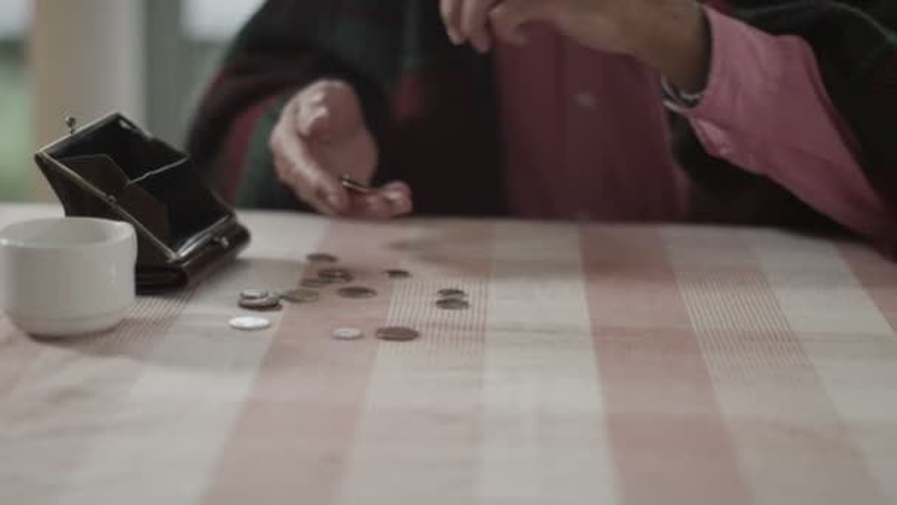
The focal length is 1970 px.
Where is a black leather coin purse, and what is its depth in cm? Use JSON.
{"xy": [145, 200], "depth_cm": 99.2}
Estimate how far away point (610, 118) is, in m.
1.396
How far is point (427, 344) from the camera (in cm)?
93.8
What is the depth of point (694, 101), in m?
1.101
